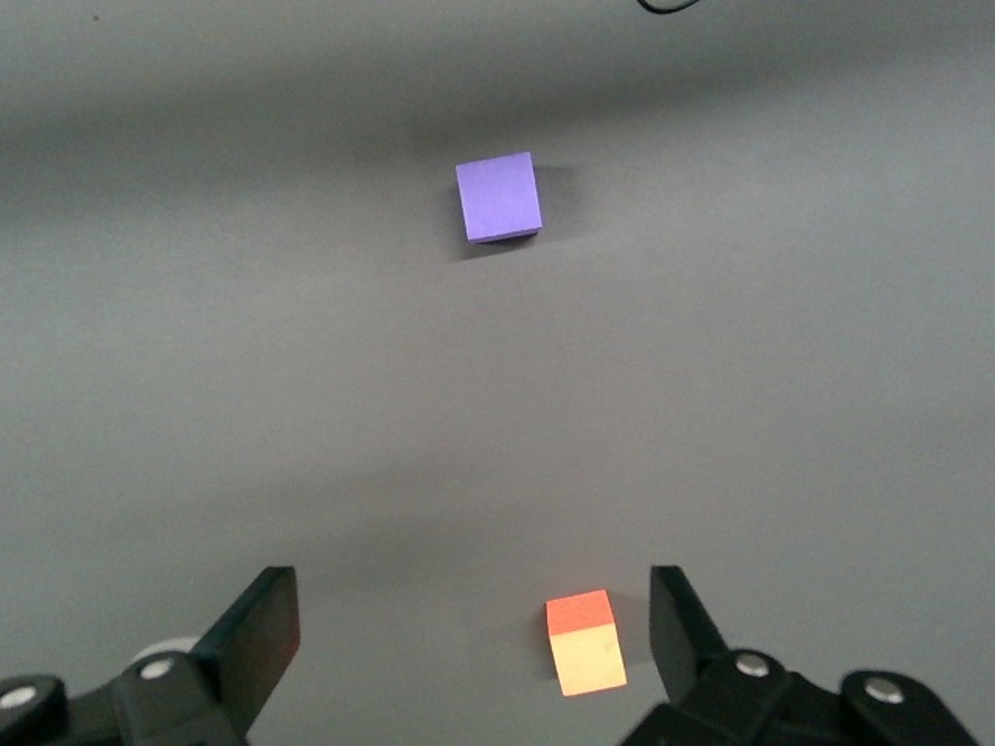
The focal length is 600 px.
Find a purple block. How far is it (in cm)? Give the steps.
Pixel: (499, 195)
Endpoints: (492, 159), (506, 237)
Size in pixels = sqrt((506 - 492)**2 + (237 - 159)**2) = 79 px
Real size ~ 6.2 cm
Distance = focal length * real size / size in pixels = 600 * 6.2 / 79 = 47.1 cm
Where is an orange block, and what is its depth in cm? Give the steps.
Pixel: (582, 620)
Endpoints: (552, 650), (615, 637)
Size in pixels = sqrt((615 - 552)**2 + (650 - 637)**2) = 64 px
Real size ~ 5.9 cm
Distance = focal length * real size / size in pixels = 600 * 5.9 / 64 = 55.3 cm
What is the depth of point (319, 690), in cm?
62.0
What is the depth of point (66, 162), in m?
0.542
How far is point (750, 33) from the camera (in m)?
0.511
